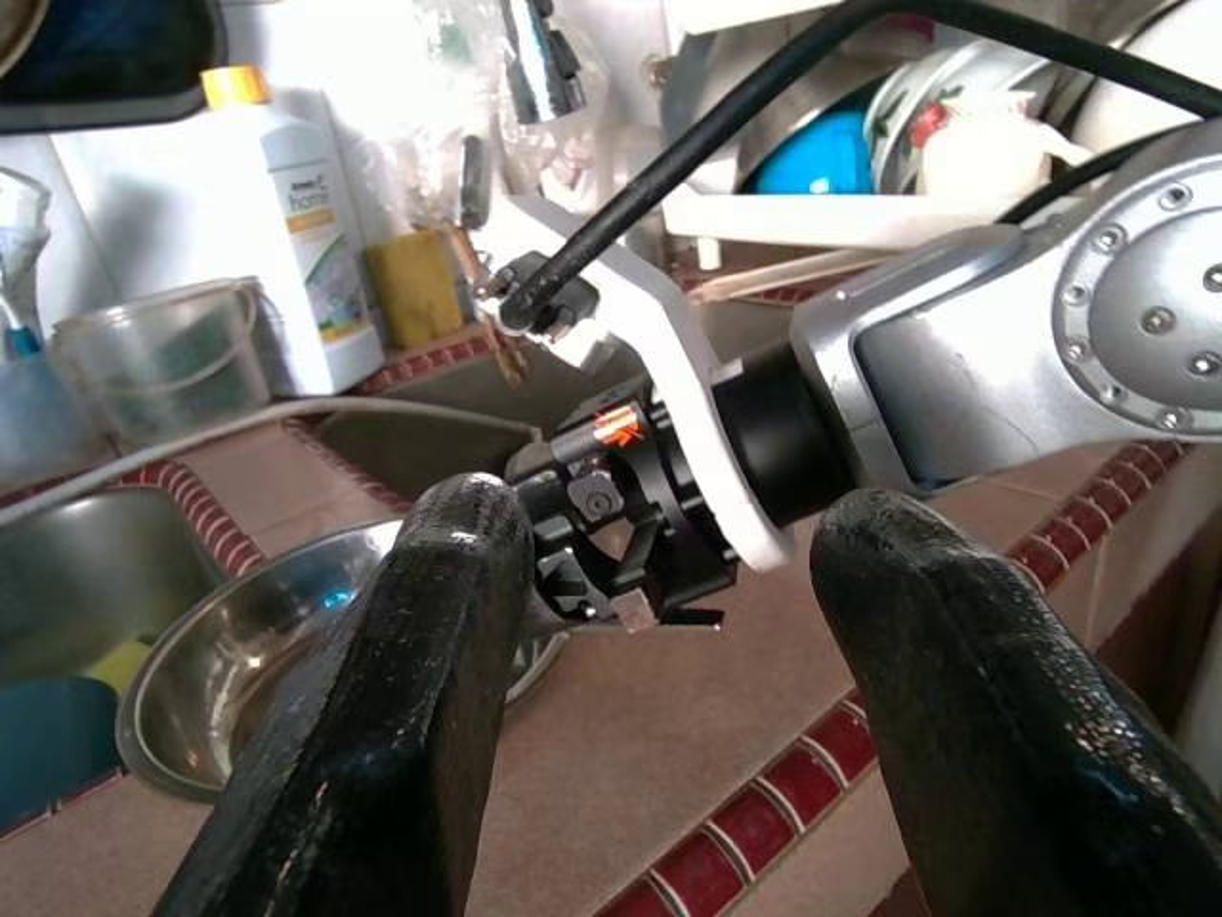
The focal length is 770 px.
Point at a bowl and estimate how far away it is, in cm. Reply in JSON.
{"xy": [197, 702], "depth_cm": 25.1}
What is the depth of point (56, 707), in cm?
39.8
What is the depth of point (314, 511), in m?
0.397
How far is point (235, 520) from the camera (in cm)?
40.3
